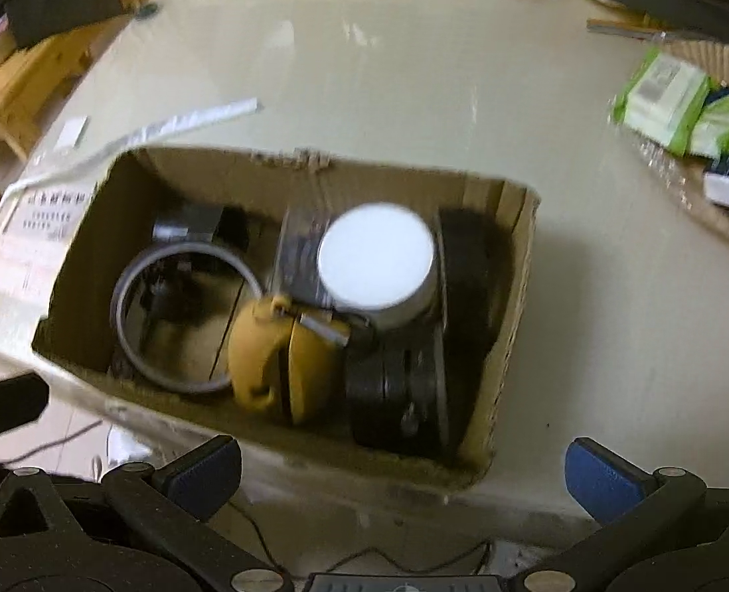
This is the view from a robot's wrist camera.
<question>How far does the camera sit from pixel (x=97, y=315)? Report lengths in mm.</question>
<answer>Around 261mm.</answer>
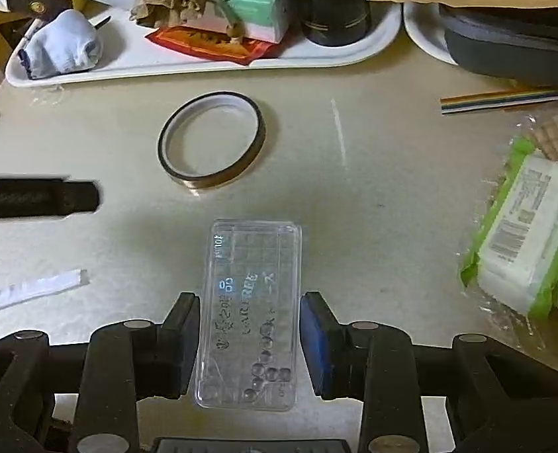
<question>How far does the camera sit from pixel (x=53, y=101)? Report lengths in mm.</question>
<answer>Around 465mm.</answer>
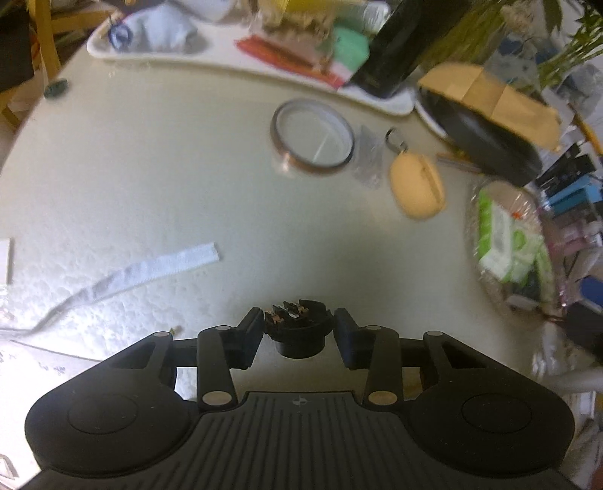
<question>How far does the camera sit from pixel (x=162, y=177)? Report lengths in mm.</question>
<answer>Around 197mm.</answer>
